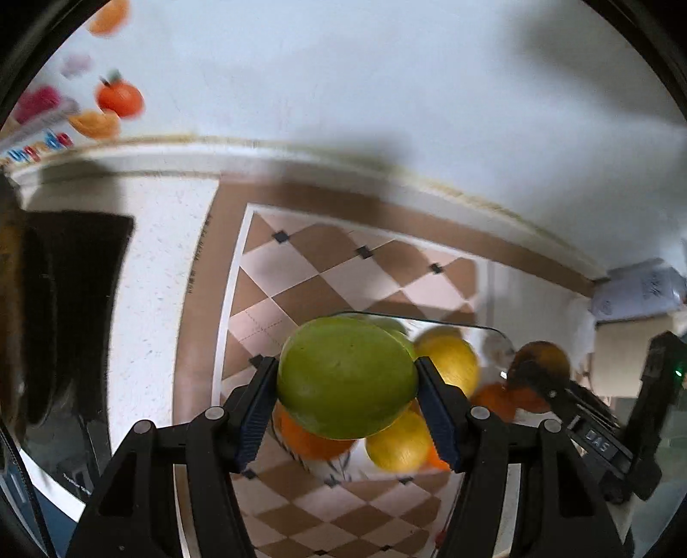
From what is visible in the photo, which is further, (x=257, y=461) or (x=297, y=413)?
(x=257, y=461)

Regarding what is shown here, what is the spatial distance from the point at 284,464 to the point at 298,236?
0.734ft

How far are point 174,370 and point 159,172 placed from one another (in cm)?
21.5

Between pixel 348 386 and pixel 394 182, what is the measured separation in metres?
0.204

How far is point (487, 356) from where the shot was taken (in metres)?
0.259

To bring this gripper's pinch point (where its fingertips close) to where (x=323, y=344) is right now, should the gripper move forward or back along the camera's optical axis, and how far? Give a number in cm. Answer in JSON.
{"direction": "back", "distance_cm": 3.1}

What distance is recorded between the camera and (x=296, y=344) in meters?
0.103

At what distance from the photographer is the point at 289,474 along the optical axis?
20.9 cm

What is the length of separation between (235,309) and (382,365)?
171 millimetres

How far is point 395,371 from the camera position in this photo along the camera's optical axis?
9.9 cm

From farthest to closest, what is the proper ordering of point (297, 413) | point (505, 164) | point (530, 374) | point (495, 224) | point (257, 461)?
point (495, 224) → point (257, 461) → point (505, 164) → point (530, 374) → point (297, 413)

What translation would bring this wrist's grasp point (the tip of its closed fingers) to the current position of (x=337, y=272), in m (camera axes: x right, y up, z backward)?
(-0.007, 0.053, -0.120)

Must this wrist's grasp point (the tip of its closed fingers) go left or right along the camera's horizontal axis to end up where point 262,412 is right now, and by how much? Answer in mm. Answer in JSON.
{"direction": "left", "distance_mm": 30}

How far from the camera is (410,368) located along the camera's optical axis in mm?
104

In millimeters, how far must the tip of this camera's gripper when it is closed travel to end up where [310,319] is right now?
113

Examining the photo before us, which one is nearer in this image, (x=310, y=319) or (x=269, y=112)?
(x=269, y=112)

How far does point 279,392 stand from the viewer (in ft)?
0.335

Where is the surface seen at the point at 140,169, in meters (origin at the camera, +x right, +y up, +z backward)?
(-0.236, 0.141, -0.211)

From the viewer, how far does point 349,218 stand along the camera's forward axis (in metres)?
0.261

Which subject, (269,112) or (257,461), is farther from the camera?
(257,461)

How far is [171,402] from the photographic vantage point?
0.643 feet

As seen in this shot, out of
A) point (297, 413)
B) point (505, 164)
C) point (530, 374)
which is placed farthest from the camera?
point (505, 164)

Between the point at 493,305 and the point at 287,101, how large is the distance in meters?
0.304

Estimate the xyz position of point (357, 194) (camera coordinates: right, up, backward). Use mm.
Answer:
(13, 102, -263)

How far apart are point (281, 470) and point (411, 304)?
0.698 feet

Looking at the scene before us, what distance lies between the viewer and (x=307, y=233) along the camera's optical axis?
0.250 meters

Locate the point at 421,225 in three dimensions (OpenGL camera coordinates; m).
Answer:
(0.084, 0.074, -0.278)
